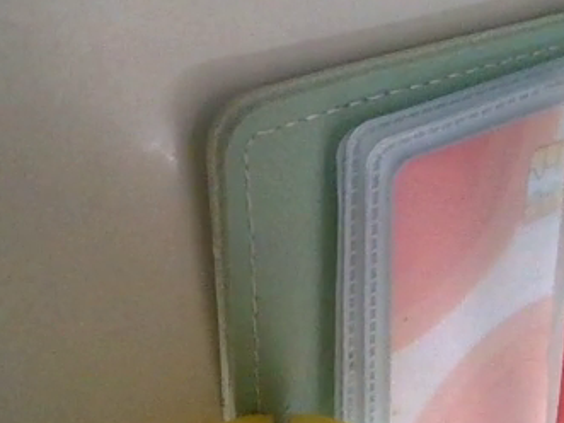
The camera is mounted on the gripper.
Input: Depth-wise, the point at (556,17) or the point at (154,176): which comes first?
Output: the point at (154,176)
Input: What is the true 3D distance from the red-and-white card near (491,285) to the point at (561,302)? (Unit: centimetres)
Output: ~1.9 centimetres
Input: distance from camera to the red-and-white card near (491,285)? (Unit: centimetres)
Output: ~9.4 centimetres
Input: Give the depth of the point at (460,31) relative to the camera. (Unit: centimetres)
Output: ~8.6 centimetres
